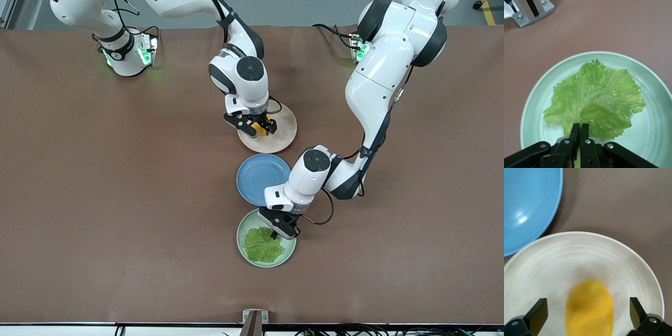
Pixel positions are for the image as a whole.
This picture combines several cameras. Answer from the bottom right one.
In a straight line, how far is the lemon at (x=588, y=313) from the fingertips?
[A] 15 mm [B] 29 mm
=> A
